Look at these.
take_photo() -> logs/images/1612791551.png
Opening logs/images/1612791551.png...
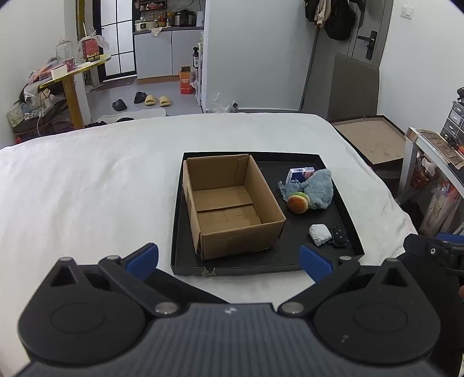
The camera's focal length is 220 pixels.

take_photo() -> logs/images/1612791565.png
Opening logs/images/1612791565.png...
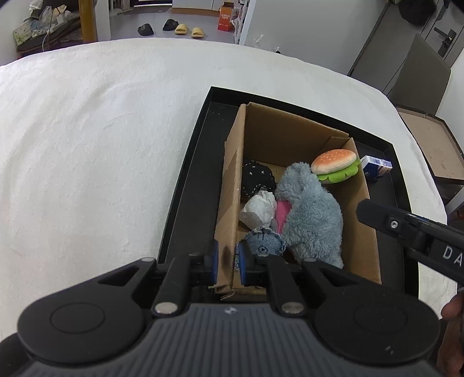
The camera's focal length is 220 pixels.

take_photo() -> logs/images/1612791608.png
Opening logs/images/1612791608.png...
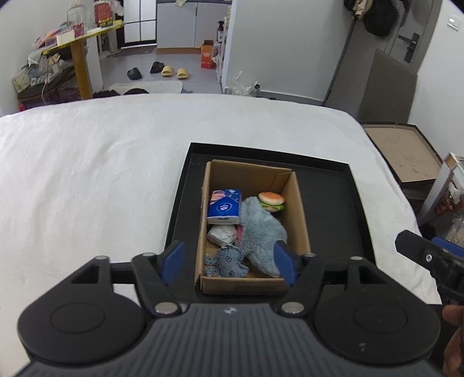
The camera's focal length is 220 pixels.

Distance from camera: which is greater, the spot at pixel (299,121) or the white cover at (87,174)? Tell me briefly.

The spot at pixel (299,121), by depth.

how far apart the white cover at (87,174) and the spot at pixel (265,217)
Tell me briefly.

Estimated: 388 mm.

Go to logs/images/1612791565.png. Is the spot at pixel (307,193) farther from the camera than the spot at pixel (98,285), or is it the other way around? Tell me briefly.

I'd go with the spot at pixel (307,193).

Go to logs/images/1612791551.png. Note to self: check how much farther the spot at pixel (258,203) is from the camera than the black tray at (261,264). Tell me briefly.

Around 60 mm deeper.

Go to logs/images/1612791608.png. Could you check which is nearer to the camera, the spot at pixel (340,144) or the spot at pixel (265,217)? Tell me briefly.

That would be the spot at pixel (265,217).

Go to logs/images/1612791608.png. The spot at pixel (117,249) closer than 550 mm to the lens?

yes

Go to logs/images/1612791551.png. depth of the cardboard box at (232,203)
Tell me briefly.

449 mm from the camera.

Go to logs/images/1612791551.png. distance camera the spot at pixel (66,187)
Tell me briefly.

The depth is 471 mm.

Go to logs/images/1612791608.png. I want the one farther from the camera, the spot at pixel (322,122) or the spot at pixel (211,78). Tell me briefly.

Probably the spot at pixel (211,78).

